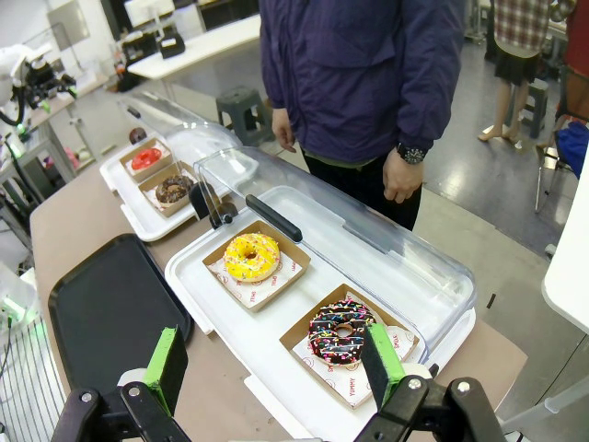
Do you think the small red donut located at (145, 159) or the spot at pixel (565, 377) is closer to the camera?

small red donut located at (145, 159)

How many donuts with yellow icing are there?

Just one

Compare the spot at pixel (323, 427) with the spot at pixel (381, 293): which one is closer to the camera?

spot at pixel (323, 427)

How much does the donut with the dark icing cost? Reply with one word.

Unknown

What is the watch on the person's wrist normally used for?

It is normally used for telling the time.

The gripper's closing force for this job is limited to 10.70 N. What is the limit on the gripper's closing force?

10.70 N

